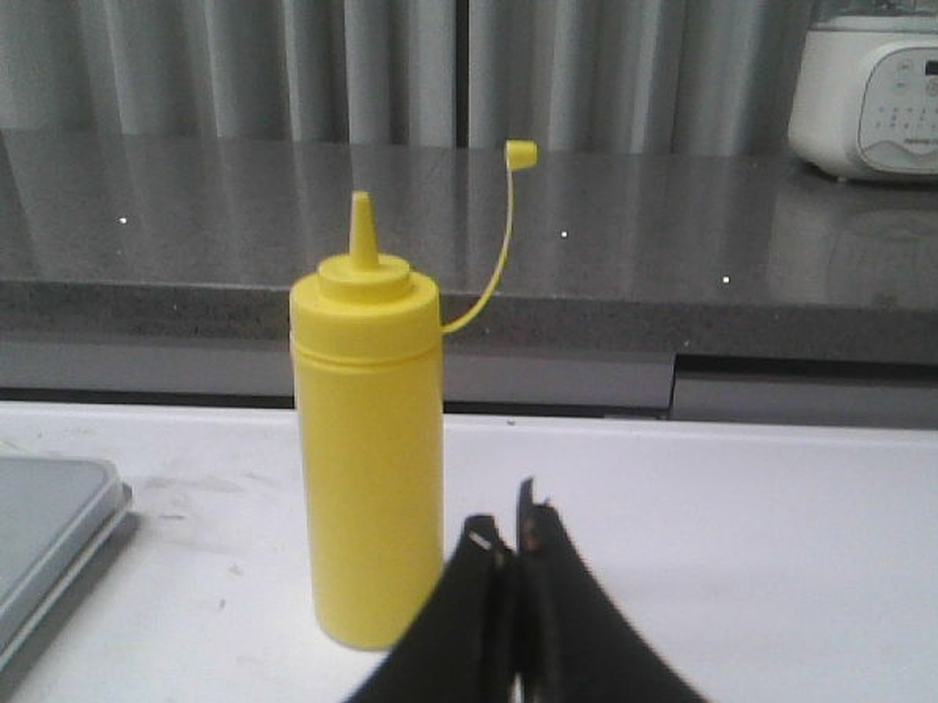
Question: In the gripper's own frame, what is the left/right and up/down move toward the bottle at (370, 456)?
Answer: The gripper should go 57 mm left and 77 mm down.

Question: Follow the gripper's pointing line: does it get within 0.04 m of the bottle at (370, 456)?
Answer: no

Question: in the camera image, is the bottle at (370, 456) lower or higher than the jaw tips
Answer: In the camera image, the bottle at (370, 456) appears higher than the jaw tips.

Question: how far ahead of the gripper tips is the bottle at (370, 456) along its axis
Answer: 183 mm in the pointing direction.

